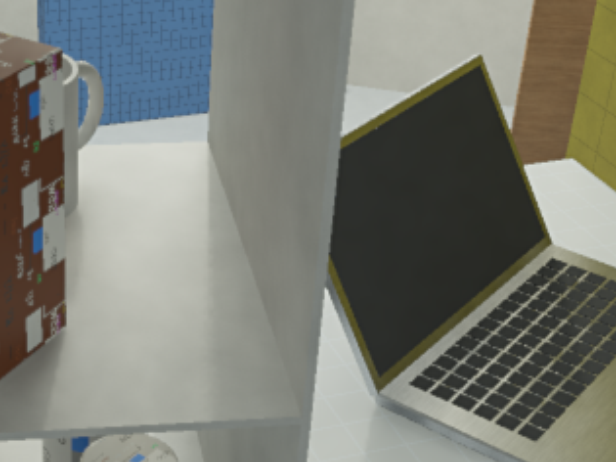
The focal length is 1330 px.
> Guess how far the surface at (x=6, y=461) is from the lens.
0.97m
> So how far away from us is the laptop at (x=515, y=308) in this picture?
1.20m
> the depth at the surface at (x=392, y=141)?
1.15m
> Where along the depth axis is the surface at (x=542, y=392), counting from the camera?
1.10m
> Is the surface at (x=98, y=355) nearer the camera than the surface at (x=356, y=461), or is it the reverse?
the surface at (x=98, y=355)
